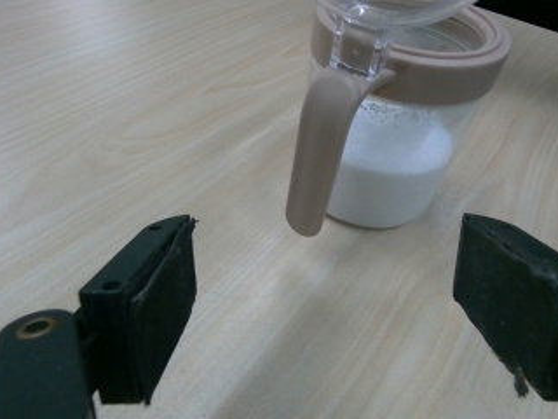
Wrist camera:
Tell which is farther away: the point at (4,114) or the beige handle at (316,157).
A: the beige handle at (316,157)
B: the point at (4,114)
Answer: B
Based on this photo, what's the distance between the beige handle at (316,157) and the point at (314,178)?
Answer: 0.4 inches.
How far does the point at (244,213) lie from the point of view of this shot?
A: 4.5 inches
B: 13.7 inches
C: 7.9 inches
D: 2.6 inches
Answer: C
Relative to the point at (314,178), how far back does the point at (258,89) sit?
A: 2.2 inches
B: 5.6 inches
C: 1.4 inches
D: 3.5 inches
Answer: B
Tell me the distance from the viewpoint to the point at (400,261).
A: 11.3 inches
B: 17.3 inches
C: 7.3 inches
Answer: C
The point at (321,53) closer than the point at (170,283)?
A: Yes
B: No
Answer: B
